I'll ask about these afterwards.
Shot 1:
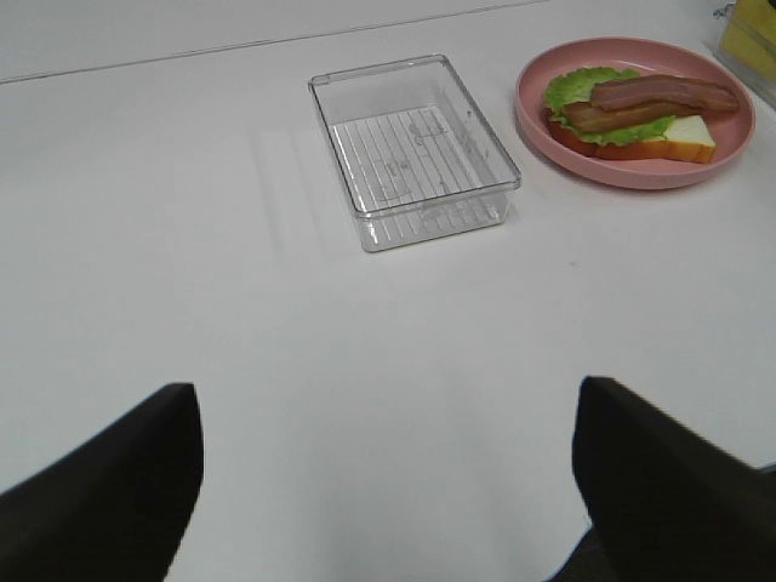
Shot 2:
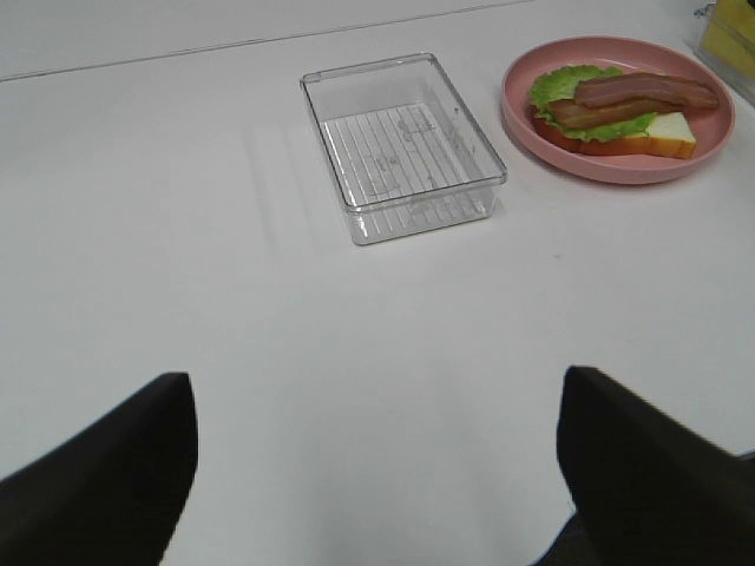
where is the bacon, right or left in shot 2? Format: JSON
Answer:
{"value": "right"}
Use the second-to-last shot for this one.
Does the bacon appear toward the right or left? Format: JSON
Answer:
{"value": "right"}
